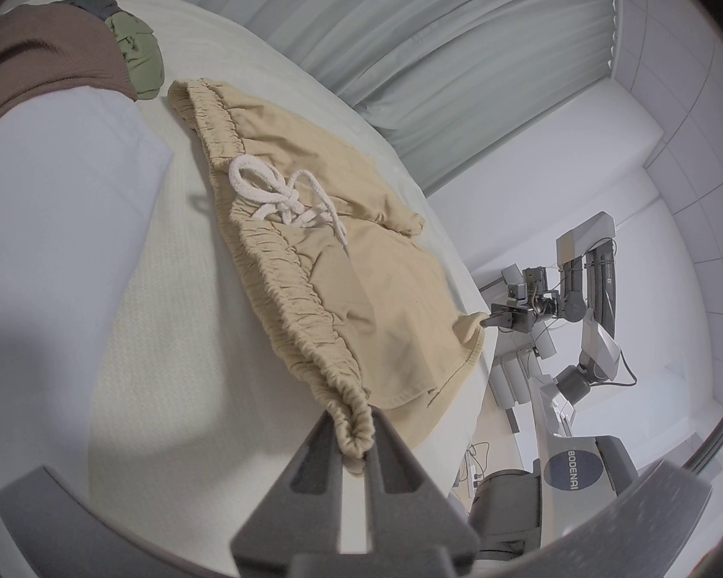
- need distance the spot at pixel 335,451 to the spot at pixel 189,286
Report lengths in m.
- around 0.098 m
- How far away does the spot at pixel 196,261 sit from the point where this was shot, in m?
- around 0.101 m
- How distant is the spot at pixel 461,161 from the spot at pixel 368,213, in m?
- around 2.158 m
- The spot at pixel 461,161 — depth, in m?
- around 1.861 m
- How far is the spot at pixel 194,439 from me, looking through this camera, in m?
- around 0.062 m
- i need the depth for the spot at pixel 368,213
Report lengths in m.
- around 0.269 m
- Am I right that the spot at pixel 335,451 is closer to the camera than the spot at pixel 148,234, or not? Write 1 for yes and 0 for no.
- 1
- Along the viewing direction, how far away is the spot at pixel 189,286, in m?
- around 0.092 m
